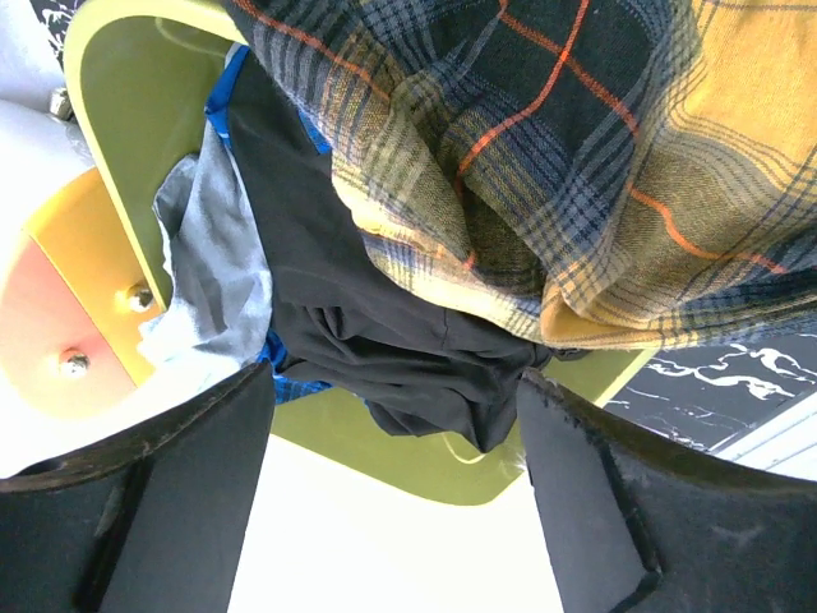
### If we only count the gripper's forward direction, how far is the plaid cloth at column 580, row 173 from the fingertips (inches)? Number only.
0.4

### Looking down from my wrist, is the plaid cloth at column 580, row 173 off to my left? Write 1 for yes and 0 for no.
0

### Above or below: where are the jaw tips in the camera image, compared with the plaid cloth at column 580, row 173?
below

